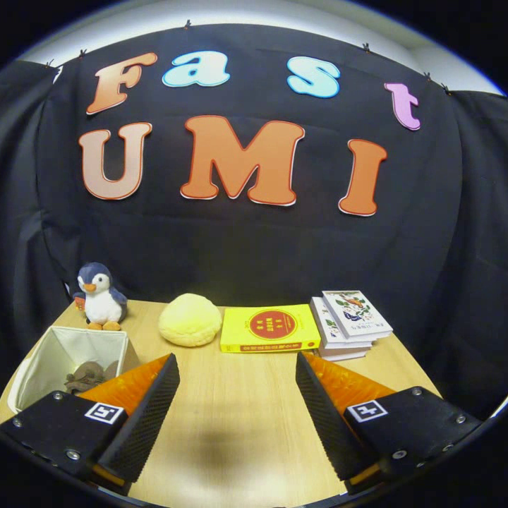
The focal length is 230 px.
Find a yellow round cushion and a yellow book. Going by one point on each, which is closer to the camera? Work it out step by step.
Yellow round cushion: pixel (190, 319), depth ≈ 54.9 cm
Yellow book: pixel (270, 329), depth ≈ 60.7 cm
Comparison: 54.9 < 60.7
Answer: yellow round cushion
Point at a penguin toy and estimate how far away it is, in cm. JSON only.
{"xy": [101, 295], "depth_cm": 57.2}
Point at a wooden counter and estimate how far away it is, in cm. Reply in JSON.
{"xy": [233, 415], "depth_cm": 38.0}
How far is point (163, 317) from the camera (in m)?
0.564
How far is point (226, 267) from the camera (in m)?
0.816
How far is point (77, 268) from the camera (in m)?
0.894
